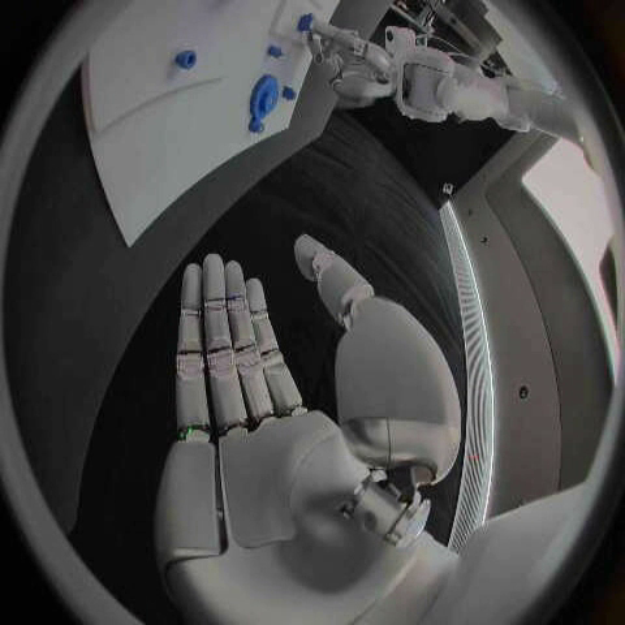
(1) What's the depth to point (180, 160)? No need to be exact. Tell me briefly.
Solution: Roughly 14 centimetres.
(2) What distance separates point (172, 150) from the camera? No need to be exact. Tell me briefly.
Solution: Point (172, 150) sits about 12 centimetres away.
(3) Is point (169, 155) nearer the camera than point (181, 168), or is it the reverse? Tell me briefly.
Solution: Point (169, 155) sits closer.
(4) Estimate the camera's range to point (212, 139). No need to be exact. Tell me briefly.
Solution: Depth: 17 centimetres.
(5) Find the distance between point (206, 134) and the camera. No need to be exact. Tell me briefly.
Solution: Estimated at 15 centimetres.
